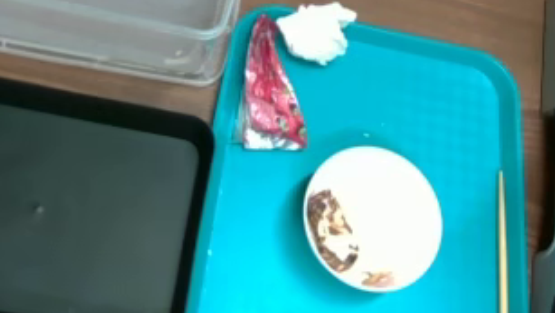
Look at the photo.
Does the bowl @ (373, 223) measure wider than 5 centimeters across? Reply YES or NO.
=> YES.
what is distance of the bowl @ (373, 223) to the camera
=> It's 0.515 meters away.
